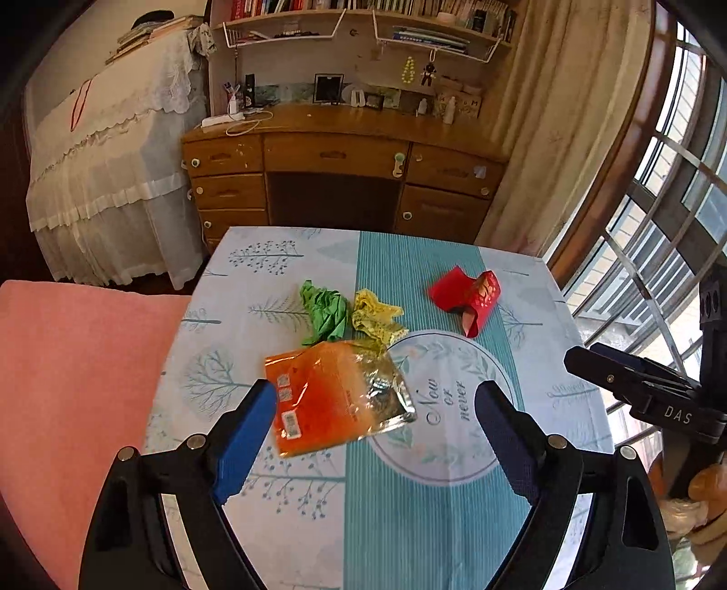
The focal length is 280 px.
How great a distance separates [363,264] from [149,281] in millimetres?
1371

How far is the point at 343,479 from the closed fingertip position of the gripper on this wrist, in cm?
18.9

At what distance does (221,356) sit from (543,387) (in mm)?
449

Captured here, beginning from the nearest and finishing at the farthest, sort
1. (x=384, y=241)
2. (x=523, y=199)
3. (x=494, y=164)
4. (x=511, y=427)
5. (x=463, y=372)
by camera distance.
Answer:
(x=511, y=427) → (x=463, y=372) → (x=384, y=241) → (x=523, y=199) → (x=494, y=164)

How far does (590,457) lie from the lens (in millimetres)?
61

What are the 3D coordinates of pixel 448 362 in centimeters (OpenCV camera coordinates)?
(9.6, 6.8, 35.7)

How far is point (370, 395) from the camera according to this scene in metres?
0.300

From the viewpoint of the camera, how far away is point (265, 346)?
339mm

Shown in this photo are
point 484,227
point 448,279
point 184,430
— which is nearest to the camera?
point 184,430

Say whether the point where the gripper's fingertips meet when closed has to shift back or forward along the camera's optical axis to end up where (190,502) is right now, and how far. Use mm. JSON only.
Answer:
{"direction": "back", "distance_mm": 82}

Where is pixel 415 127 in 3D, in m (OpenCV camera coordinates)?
(0.149, -0.682, 0.868)

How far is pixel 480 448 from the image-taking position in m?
0.288

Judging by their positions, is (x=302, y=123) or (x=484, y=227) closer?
(x=302, y=123)

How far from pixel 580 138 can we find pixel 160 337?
1.051 metres

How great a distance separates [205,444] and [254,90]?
1495mm

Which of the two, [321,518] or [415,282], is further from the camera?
[415,282]

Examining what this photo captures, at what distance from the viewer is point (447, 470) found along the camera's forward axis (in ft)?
0.883

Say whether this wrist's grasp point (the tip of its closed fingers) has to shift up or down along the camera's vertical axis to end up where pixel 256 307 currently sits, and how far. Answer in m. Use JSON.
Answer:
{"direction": "up", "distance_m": 0.041}

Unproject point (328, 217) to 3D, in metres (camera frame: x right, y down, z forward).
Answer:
(-0.182, -0.366, 1.036)

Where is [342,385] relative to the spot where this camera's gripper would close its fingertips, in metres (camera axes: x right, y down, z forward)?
(-0.035, 0.045, 0.162)

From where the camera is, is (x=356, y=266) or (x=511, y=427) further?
(x=356, y=266)

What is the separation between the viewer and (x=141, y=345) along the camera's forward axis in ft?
1.399

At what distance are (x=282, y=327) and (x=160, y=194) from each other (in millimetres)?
999

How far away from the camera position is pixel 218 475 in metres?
0.062

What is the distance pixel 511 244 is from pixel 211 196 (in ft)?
3.756

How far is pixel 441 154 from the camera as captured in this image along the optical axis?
0.811 m

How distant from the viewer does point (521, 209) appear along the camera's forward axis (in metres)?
0.743
